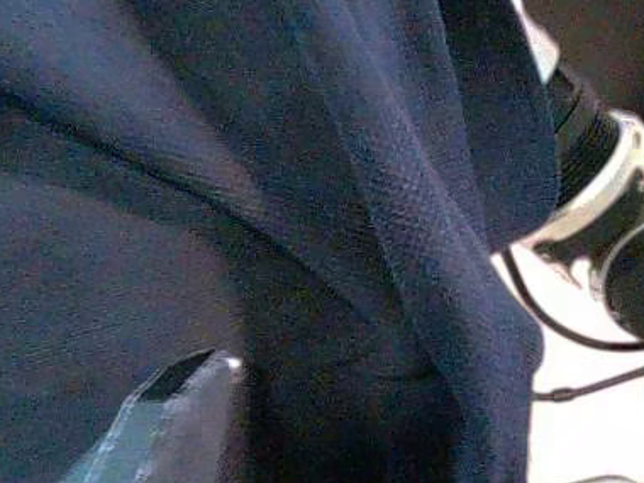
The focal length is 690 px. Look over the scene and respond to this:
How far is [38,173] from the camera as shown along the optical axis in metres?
0.109

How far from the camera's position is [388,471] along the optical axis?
0.370 ft

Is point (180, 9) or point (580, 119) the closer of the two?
point (180, 9)

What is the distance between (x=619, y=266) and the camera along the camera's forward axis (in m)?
0.262

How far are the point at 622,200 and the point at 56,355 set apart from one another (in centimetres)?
21.7

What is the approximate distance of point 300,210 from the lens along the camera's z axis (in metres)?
0.107

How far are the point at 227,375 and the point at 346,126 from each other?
3.7 cm

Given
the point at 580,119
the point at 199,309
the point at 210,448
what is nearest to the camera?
the point at 210,448

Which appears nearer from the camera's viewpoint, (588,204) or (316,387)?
(316,387)

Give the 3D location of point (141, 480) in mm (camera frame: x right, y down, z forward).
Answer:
(-18, 24, 70)

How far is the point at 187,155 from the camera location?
10.5 cm

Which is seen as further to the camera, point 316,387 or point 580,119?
point 580,119

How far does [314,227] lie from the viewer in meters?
0.107

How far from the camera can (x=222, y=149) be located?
0.105 meters

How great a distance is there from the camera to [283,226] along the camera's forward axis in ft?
0.351

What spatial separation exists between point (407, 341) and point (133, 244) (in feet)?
0.151

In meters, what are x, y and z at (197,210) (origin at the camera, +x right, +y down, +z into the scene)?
(-0.020, -0.005, 0.111)

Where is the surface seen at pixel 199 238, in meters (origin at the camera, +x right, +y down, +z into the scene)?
(-0.020, -0.001, 0.112)

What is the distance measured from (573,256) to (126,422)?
9.19 inches

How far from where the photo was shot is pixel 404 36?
0.406 feet

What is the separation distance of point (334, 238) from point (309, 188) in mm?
11

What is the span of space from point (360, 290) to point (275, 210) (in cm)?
1.8

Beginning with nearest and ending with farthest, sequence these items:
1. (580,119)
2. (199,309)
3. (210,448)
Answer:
1. (210,448)
2. (199,309)
3. (580,119)
